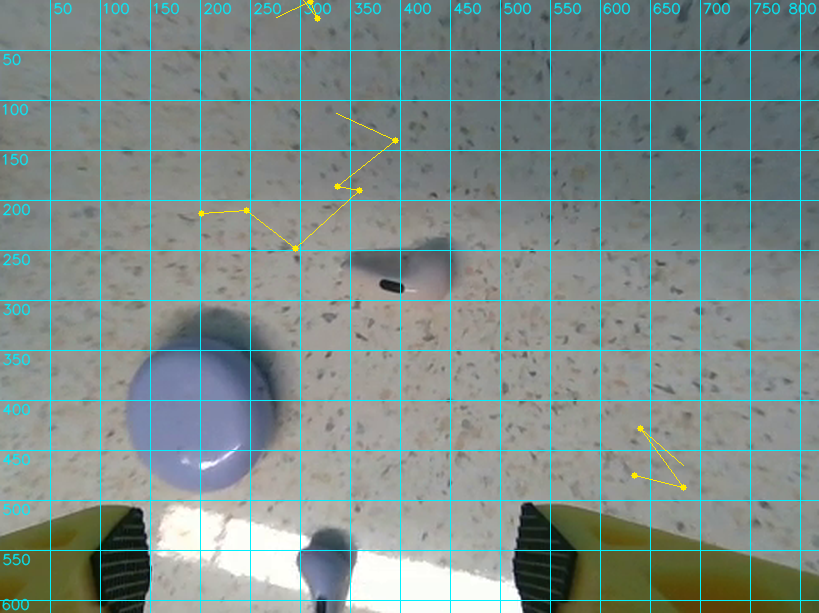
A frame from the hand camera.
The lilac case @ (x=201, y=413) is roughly five centimetres across.
